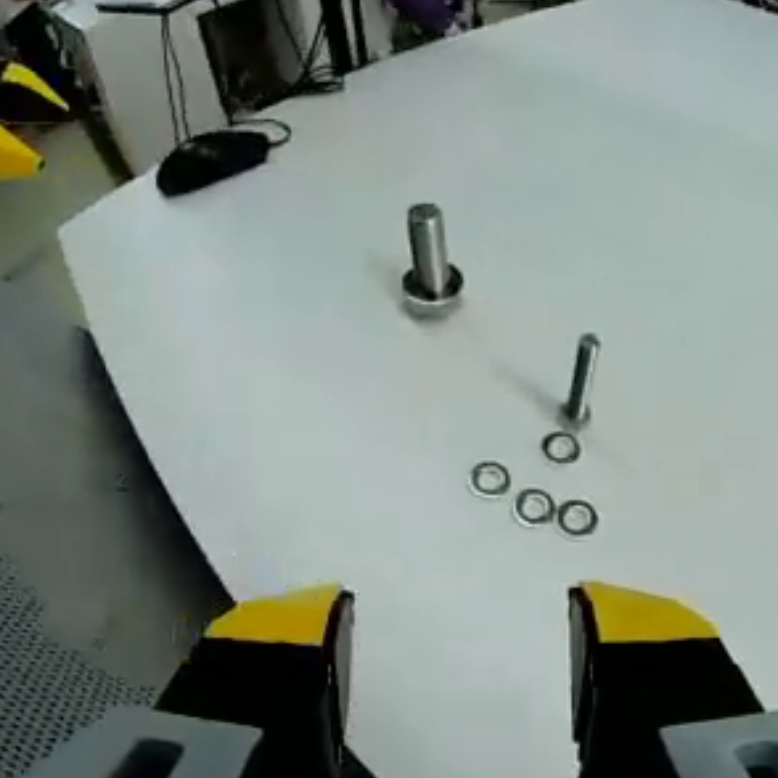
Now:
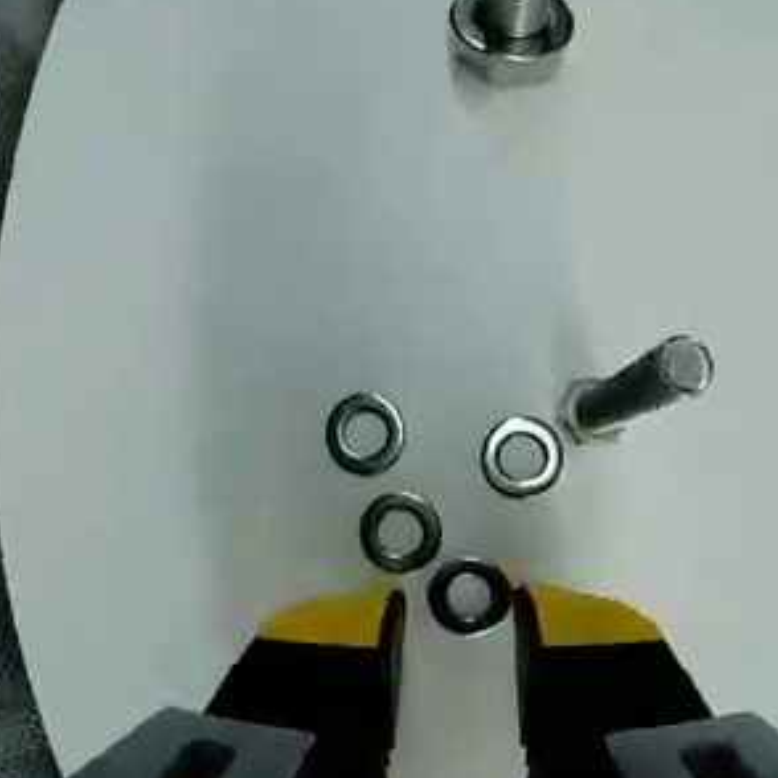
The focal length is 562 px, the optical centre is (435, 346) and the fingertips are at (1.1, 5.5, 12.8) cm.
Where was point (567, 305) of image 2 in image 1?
[532, 385]
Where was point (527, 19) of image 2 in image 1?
[441, 281]
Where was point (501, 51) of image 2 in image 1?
[435, 301]
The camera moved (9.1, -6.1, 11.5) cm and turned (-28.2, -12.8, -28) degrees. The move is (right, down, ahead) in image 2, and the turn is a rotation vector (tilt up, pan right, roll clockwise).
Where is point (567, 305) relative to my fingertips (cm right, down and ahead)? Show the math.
Match in image 1: (532, 385)
Lens distortion: small
With the camera's turn undone = (532, 385) rotated by (28.2, 12.8, 28) degrees = (716, 181)
Shift in x = 716 − 567 = 149 px
Pixels from centre = 716 − 435 = 281 px
Depth = (focal length × move right − pixels from centre × move ahead) ÷ shift = (562 × 9.1 − 281 × 11.5) ÷ 149 = (5114.2 − 3231.5) ÷ 149 = 1882.7 ÷ 149 = 12.6 cm
Right of the camera = (x − centre x) × depth ÷ focal length = (567 − 435) × 12.6 ÷ 562 = 3.0 cm
Down from the camera = (y − centre y) × depth ÷ focal length = (305 − 346) × 12.6 ÷ 562 = -0.9 cm
From the fingertips = (right, down, depth) − fingertips = (3.0, -0.9, 12.6) − (1.1, 5.5, 12.8) = (1.9, -6.4, -0.2) cm
Would closing now pinch that exact spot? no
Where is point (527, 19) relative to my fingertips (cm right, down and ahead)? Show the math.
Match in image 1: (441, 281)
Lens distortion: large, but it mostly cancels out here
With the camera's turn undone = (441, 281) rotated by (28.2, 12.8, 28) degrees = (697, 8)
Shift in x = 697 − 527 = 170 px
Pixels from centre = 697 − 435 = 262 px
Depth = (focal length × move right − pixels from centre × move ahead) ÷ shift = (562 × 9.1 − 262 × 11.5) ÷ 170 = (5114.2 − 3013) ÷ 170 = 2101.2 ÷ 170 = 12.4 cm
Right of the camera ≈ 2.3 cm
Down from the camera ≈ -8.3 cm
From the fingertips = (right, down, depth) − fingertips = (2.3, -8.3, 12.4) − (1.1, 5.5, 12.8) = (1.2, -13.8, -0.4) cm
Would closing now pinch that exact spot? no
